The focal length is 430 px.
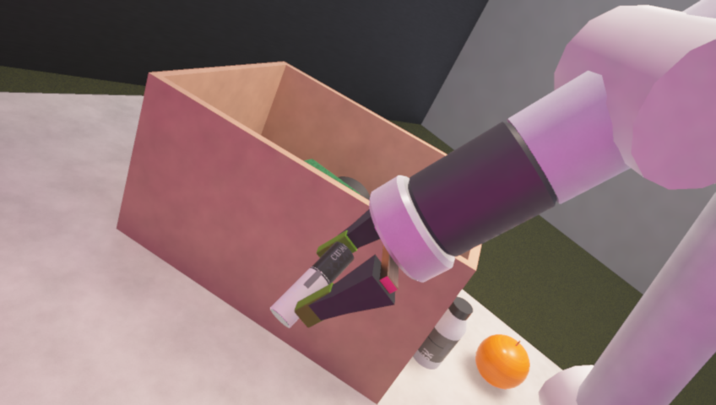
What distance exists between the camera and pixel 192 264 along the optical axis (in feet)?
1.779

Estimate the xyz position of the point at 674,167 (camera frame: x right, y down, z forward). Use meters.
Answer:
(0.149, -0.017, 0.205)

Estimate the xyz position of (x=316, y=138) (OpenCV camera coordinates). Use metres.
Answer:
(-0.072, -0.110, 0.750)

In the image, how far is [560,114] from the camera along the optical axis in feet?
0.725

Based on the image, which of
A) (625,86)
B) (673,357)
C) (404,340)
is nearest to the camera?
(625,86)

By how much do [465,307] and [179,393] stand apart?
0.351m

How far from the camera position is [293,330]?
0.521 meters

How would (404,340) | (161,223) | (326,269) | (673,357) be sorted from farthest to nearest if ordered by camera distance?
1. (161,223)
2. (404,340)
3. (673,357)
4. (326,269)

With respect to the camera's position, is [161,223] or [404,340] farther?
[161,223]

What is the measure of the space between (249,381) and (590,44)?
0.438m

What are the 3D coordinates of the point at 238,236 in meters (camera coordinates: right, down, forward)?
(-0.138, 0.040, 0.502)

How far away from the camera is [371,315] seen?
475 millimetres

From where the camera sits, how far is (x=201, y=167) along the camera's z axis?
488 millimetres

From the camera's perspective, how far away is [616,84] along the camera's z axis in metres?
0.206

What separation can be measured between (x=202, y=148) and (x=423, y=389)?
0.406 meters

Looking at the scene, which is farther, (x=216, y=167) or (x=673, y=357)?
(x=216, y=167)

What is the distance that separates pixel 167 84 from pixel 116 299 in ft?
0.799

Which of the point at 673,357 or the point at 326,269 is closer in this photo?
the point at 326,269

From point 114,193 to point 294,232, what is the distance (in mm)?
319

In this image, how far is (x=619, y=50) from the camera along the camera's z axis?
0.698 feet

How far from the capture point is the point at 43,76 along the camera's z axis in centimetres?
229.5

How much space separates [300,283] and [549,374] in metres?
0.591

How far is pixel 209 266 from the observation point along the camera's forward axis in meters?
0.533
